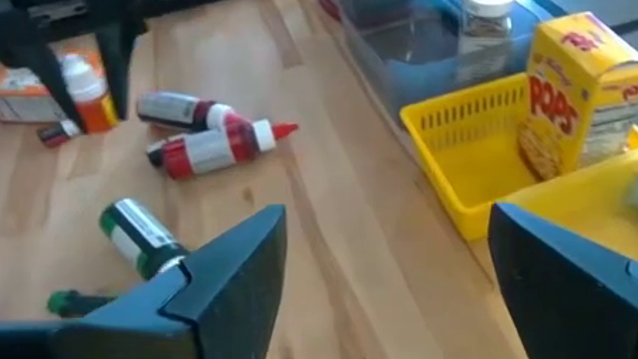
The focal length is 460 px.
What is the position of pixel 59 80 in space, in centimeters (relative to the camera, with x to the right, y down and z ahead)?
(-15.2, -5.9, 27.9)

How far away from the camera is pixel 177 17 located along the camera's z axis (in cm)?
63.1

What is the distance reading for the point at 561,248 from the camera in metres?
0.078

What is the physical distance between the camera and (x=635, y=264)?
0.073m

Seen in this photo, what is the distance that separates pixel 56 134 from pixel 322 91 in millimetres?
270

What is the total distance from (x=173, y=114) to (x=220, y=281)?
40.4 centimetres

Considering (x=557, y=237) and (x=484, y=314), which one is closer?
(x=557, y=237)

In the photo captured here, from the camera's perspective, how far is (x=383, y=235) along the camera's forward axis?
0.358 metres

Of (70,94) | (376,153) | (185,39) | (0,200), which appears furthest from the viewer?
(185,39)

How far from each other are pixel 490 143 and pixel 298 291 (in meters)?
0.207

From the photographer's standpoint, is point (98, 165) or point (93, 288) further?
point (98, 165)

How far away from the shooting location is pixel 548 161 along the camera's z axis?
335mm

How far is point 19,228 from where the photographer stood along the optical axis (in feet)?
1.373

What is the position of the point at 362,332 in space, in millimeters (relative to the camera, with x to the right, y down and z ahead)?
(30, 101, 312)

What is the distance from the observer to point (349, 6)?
52.2 cm

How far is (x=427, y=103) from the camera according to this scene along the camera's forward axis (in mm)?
363

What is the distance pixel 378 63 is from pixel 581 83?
183 millimetres

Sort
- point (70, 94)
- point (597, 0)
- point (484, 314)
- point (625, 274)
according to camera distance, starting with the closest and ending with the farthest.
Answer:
point (625, 274) → point (70, 94) → point (484, 314) → point (597, 0)

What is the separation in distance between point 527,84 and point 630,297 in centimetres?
31.1

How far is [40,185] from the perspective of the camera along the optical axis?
0.451 meters

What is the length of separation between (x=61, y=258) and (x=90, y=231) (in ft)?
0.094

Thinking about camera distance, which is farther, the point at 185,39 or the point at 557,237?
the point at 185,39

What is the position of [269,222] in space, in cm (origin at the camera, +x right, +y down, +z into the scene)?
(-0.9, 0.8, 9.3)
